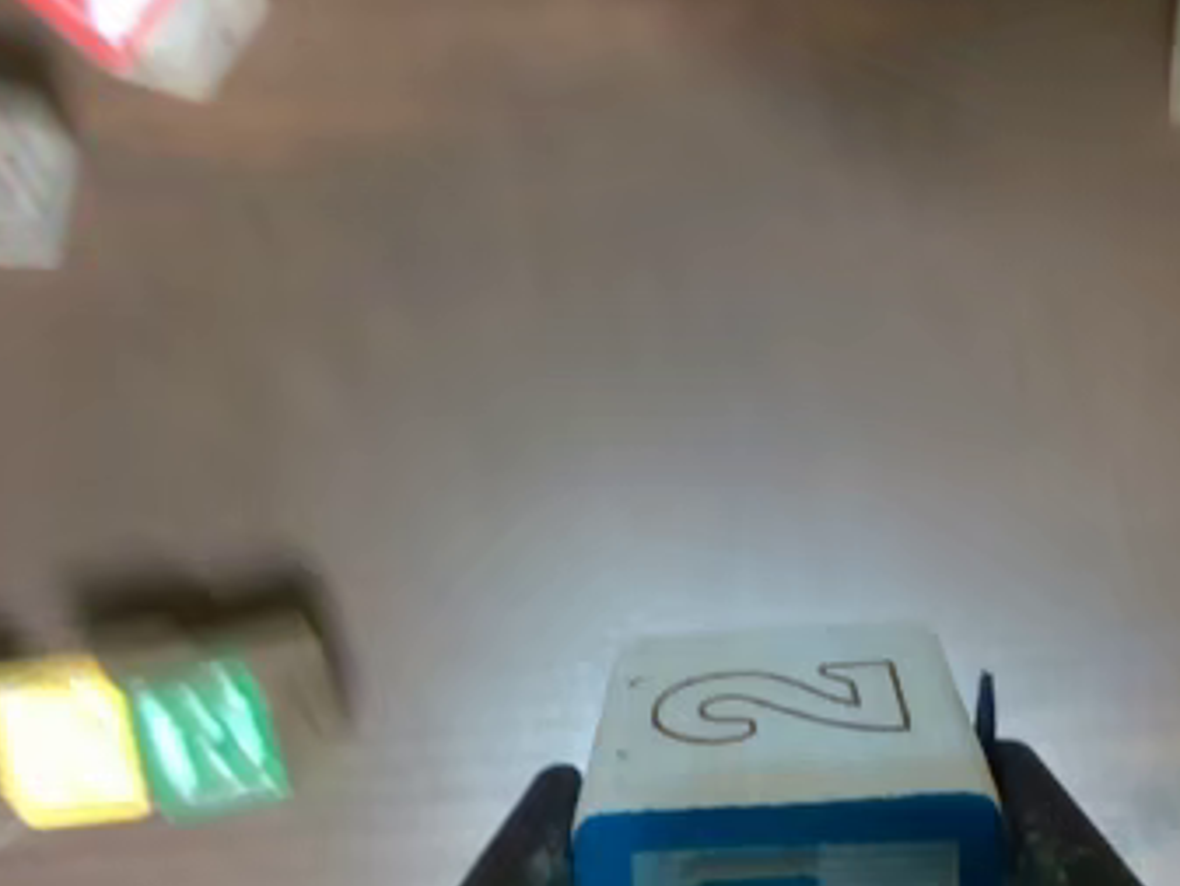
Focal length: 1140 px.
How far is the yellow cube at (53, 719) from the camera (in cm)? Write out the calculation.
Actual size ≈ 3.6 cm
Edge pixels: (39, 659), (80, 826)
Apparent size = √((80 − 39)² + (826 − 659)²) = 172 px
Depth = focal length × actual size / apparent size = 1140 × 3.6 / 172 = 23.9 cm
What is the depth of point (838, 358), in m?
0.245
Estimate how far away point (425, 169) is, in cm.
24.5
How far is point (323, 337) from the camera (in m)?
0.251
